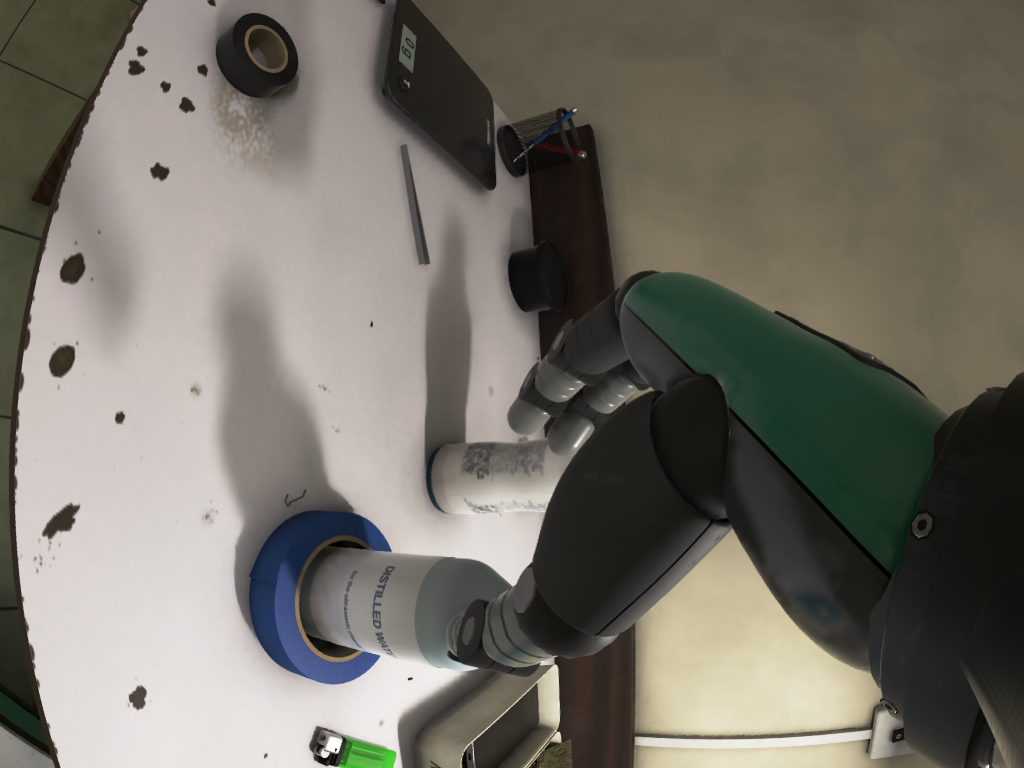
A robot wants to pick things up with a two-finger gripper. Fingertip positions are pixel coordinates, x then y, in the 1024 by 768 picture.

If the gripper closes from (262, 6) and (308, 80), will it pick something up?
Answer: No

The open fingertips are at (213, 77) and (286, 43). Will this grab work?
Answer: Yes

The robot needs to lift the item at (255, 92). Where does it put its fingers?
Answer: [[221, 16], [285, 100]]

